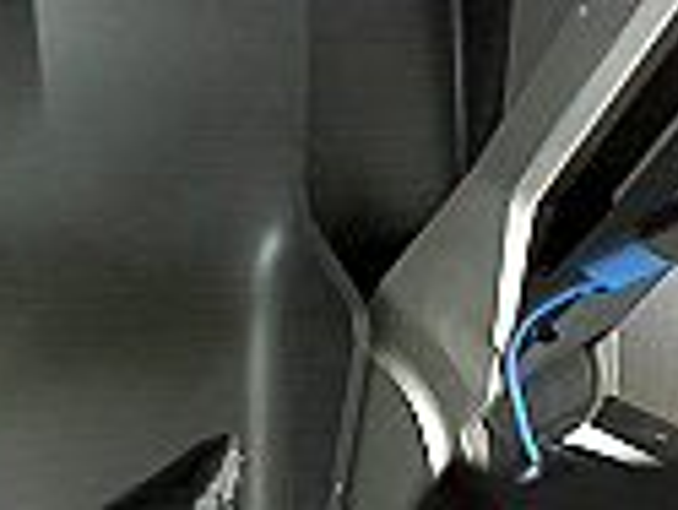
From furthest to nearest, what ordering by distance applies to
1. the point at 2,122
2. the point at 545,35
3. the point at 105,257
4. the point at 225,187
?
the point at 545,35
the point at 225,187
the point at 105,257
the point at 2,122

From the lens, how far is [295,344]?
240mm

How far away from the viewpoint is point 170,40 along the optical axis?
19.1 cm

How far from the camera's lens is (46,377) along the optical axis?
0.171m

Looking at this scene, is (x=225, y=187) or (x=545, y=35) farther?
(x=545, y=35)

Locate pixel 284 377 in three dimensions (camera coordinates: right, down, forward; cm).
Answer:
(-2.8, 6.3, 24.6)

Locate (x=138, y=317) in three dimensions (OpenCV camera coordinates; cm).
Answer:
(-8.3, 2.6, 19.4)

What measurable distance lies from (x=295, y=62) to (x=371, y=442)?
0.630ft

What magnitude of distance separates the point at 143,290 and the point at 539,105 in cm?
17.5

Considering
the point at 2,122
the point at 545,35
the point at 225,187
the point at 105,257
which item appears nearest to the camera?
the point at 2,122

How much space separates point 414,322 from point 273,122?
0.378 ft

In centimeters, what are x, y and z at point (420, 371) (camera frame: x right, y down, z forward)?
(3.7, 5.5, 23.0)

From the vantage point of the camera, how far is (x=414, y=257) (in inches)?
9.11

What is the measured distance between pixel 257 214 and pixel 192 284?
0.045m

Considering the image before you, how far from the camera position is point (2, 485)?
0.165 m

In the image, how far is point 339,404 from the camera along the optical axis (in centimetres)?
23.8

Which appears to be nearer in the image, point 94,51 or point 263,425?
point 94,51

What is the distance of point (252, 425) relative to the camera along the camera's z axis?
0.247 m

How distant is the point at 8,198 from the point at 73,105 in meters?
0.040

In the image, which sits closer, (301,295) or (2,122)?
(2,122)

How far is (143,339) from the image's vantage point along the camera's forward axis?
197 millimetres

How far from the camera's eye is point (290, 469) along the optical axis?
10.08 inches

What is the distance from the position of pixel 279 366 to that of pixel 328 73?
0.178 m
